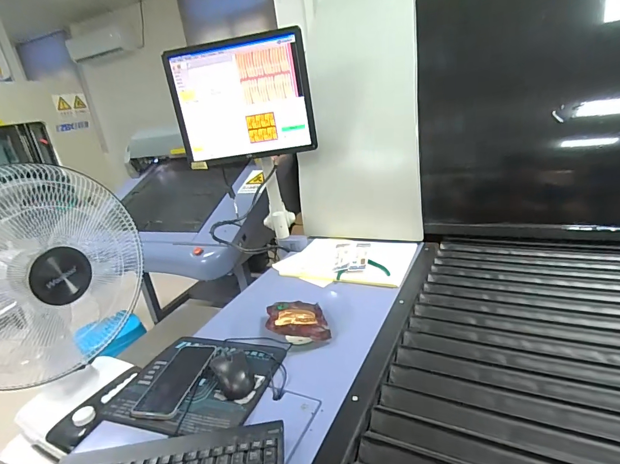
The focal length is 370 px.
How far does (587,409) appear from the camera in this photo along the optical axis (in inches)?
19.14

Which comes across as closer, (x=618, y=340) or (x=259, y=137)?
(x=618, y=340)

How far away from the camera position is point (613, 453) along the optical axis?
1.400ft

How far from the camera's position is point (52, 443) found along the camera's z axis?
2.827 ft

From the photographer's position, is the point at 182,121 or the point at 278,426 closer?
the point at 278,426

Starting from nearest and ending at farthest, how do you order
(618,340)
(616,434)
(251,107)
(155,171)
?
1. (616,434)
2. (618,340)
3. (251,107)
4. (155,171)

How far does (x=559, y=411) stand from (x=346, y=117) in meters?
0.825

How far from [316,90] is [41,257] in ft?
2.660

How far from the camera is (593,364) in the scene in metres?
0.558

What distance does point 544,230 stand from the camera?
0.926 m

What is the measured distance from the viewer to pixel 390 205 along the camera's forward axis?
1028 millimetres

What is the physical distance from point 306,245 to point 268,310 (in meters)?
0.347

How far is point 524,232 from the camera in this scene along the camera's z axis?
95.3 cm

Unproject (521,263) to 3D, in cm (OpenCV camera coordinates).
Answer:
(49.9, 7.6, 86.8)

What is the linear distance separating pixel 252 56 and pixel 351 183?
42.5cm

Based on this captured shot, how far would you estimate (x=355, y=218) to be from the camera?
3.554ft

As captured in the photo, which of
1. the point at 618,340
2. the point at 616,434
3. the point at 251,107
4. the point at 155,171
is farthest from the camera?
the point at 155,171

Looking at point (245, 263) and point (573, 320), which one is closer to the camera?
point (573, 320)

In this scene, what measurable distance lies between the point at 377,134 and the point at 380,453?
0.774 m

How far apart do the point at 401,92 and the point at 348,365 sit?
2.340 feet

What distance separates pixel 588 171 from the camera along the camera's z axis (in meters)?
1.565

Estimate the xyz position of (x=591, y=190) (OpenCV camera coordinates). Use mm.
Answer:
(1212, -180, 1581)

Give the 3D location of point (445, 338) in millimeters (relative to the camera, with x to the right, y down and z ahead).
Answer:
(240, 188, 649)
